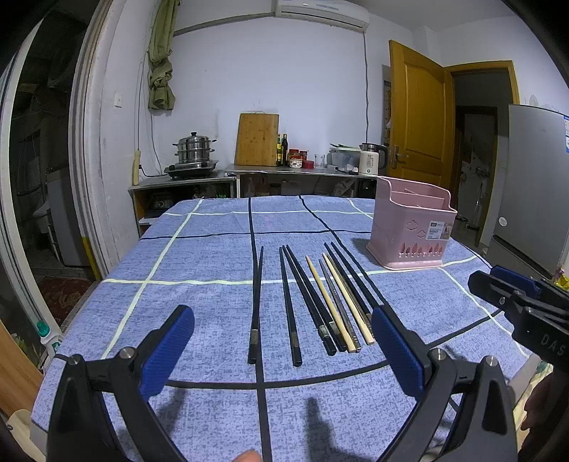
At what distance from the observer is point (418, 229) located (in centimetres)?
30.3

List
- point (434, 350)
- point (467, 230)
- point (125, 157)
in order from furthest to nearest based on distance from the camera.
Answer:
point (467, 230) → point (125, 157) → point (434, 350)

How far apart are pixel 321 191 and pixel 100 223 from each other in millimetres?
1632

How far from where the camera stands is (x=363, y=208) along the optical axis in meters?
0.651

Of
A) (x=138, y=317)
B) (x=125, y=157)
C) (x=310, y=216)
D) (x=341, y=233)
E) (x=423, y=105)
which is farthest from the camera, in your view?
(x=423, y=105)

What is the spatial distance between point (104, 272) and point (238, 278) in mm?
1279

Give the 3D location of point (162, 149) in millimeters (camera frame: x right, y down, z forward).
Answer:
(-984, -787, 1492)

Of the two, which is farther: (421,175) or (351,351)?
(421,175)

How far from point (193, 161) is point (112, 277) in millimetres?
1243

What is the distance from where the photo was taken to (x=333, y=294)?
0.890 ft

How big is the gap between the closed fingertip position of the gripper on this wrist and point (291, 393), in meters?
0.090

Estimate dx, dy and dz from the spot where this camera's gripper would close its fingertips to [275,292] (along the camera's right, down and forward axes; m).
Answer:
(-0.007, 0.027, 0.143)

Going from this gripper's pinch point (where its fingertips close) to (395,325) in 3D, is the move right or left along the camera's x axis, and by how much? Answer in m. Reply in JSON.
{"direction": "right", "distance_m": 0.051}

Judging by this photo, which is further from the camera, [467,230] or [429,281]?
[467,230]

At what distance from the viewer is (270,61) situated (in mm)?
1327

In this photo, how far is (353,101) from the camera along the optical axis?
153.7 cm

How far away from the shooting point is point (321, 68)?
54.59 inches

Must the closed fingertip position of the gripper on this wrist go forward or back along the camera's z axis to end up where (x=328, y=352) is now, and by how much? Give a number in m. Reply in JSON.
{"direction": "forward", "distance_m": 0.060}

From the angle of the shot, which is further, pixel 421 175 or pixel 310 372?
pixel 421 175

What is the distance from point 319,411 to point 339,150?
1683 millimetres

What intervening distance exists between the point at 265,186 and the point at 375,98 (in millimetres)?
1311

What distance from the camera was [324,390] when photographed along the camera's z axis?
15.2 centimetres

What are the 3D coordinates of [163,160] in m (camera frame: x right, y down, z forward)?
(-0.977, -0.696, 1.534)

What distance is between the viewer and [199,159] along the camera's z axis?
1.318 m

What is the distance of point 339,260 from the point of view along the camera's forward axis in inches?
13.87

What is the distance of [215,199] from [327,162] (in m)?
1.335

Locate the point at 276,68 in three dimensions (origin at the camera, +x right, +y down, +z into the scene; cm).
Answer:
(-4.3, -143.3, 136.3)
